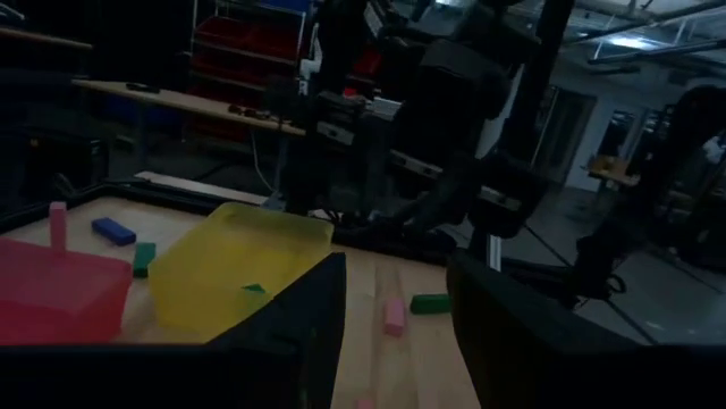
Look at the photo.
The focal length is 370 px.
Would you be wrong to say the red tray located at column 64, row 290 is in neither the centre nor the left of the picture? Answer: yes
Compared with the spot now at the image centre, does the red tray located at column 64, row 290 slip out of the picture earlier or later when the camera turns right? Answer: earlier
